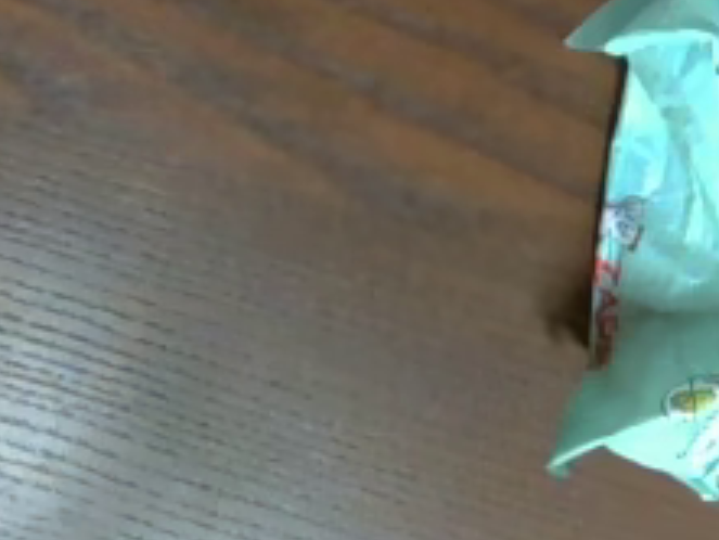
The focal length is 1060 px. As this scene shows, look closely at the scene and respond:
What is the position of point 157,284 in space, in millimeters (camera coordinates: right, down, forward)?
(-47, 3, 240)

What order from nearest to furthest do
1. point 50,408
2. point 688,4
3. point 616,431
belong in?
point 688,4 < point 616,431 < point 50,408

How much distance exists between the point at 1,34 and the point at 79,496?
0.364 feet

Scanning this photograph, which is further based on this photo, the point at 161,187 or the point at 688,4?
the point at 161,187

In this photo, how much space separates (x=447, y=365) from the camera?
0.252 metres

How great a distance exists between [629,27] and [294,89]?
69 millimetres

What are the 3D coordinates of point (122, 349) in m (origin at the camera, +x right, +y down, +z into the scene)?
(-0.056, 0.019, 0.243)

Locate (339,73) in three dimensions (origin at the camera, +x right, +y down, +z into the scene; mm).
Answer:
(-5, -42, 233)

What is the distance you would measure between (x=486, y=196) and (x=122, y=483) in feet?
0.357

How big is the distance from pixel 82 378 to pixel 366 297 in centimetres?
6.9

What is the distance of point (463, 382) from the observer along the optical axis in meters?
0.253

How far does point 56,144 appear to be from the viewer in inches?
9.04

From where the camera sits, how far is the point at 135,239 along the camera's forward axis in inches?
9.32

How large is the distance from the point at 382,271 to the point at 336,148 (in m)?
0.030

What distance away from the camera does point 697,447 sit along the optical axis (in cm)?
22.1

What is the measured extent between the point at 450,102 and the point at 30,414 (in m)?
0.121

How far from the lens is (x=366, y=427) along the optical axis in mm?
254

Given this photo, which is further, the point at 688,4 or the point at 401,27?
the point at 401,27

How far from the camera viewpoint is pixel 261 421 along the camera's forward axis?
0.251m

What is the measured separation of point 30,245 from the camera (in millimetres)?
235

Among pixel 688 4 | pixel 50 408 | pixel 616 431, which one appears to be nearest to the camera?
pixel 688 4

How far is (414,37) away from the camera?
0.764 ft
